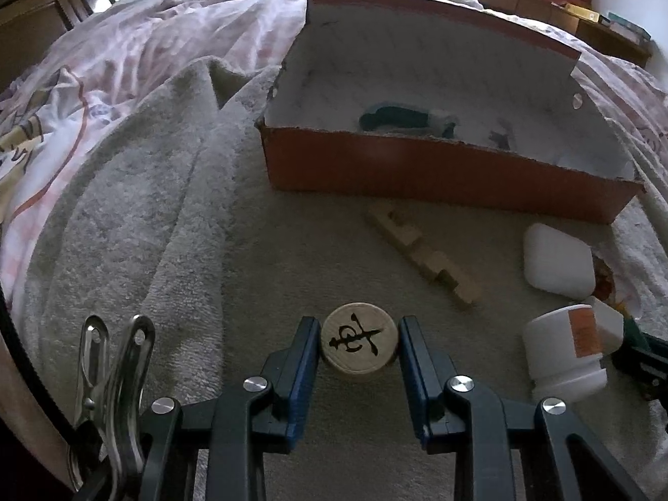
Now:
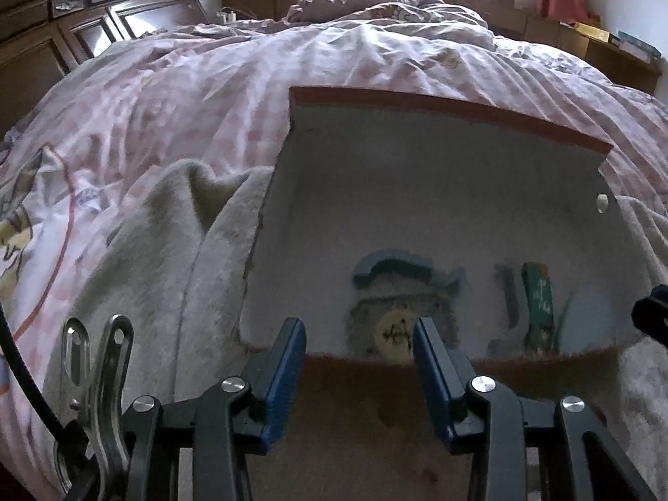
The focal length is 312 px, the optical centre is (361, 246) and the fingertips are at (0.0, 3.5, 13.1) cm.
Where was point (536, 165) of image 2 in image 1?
[517, 65]
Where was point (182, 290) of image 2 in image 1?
[201, 135]
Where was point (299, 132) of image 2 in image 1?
[313, 26]
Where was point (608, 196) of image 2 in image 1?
[582, 95]
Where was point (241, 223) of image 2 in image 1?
[256, 97]
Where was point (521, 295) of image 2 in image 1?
[514, 148]
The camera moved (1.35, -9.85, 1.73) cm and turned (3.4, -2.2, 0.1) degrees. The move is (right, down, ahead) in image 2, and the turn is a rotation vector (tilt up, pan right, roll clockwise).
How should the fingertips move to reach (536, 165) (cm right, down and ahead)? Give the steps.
Same point in image 1: (517, 65)
Lens distortion: too large to triangulate
Depth by eye ≈ 23.7 cm
Right of the camera ≈ 15.5 cm
Down from the camera ≈ -7.1 cm
Offset = (right, down, depth) − fingertips = (15.5, -7.1, 23.7) − (0.0, 3.5, 13.1) = (15.5, -10.6, 10.6) cm
Would the fingertips close on that exact spot? no
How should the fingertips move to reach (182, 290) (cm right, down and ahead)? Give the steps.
Same point in image 1: (201, 135)
Lens distortion: too large to triangulate
Depth by eye ≈ 18.7 cm
Right of the camera ≈ -12.2 cm
Down from the camera ≈ 3.0 cm
Offset = (right, down, depth) − fingertips = (-12.2, 3.0, 18.7) − (0.0, 3.5, 13.1) = (-12.2, -0.5, 5.6) cm
Would the fingertips close on that exact spot? no
